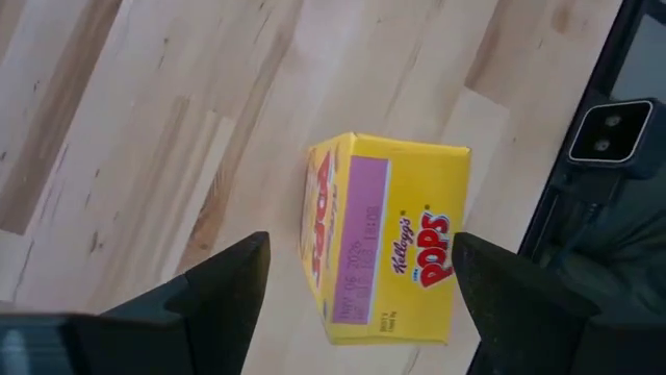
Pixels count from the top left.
### Give me the depth of the yellow cereal box near (387, 183). Round it.
10 centimeters, roughly.

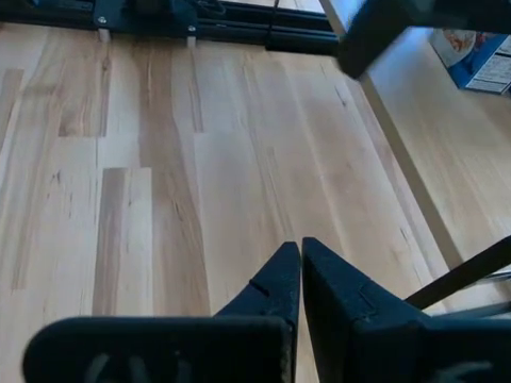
### Give me the depth of the box near (487, 59). Round it.
25 centimeters, roughly.

